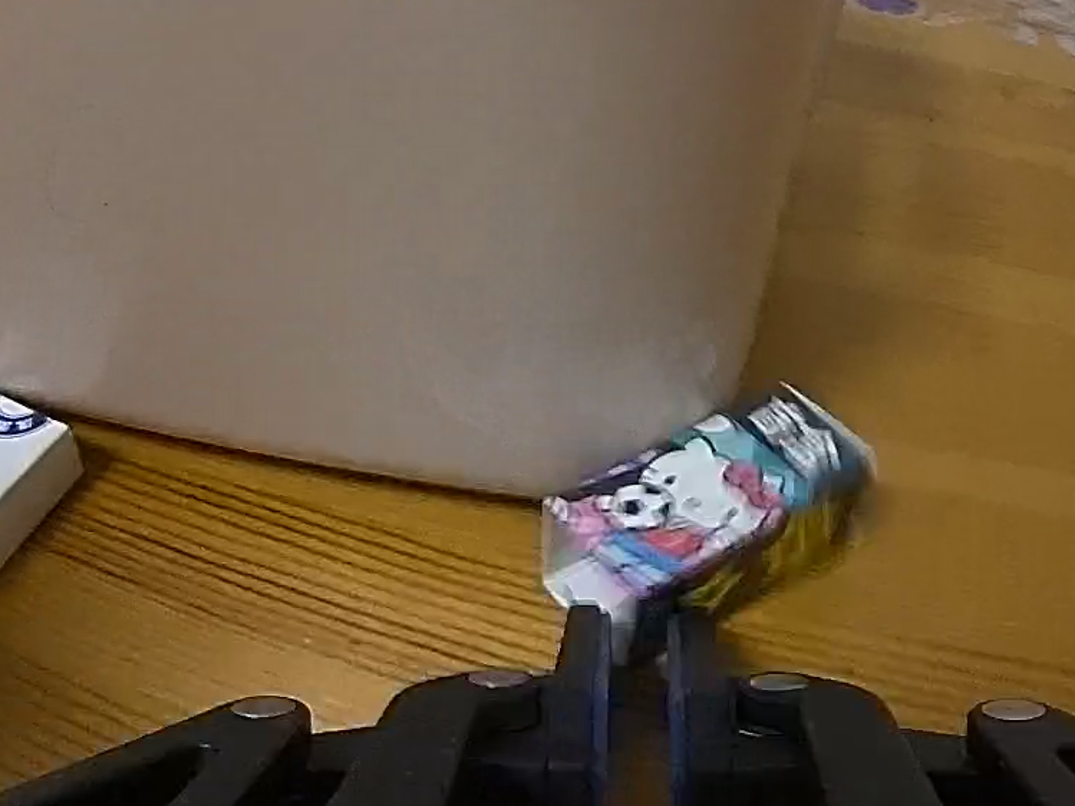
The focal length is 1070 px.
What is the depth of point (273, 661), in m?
0.165
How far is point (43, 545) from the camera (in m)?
0.177
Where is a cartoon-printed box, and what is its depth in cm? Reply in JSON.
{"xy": [747, 496], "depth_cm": 16.7}
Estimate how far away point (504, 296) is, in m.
0.149
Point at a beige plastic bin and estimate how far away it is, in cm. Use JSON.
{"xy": [340, 76], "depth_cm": 12.5}
